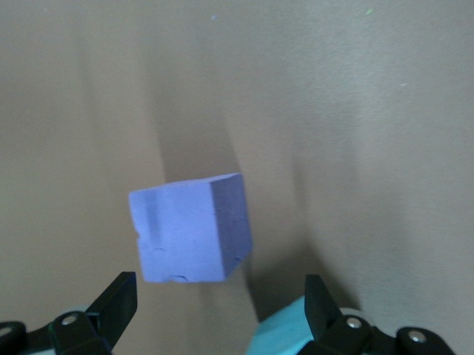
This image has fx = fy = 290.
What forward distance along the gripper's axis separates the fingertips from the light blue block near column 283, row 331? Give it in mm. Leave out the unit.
19
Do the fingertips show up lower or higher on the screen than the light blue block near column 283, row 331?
higher
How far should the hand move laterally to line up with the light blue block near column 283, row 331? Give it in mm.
right: 39
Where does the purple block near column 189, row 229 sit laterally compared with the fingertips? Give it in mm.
left: 20
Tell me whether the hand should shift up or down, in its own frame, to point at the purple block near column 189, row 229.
up
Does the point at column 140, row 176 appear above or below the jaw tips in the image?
above
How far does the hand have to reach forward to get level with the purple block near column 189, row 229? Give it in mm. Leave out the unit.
11
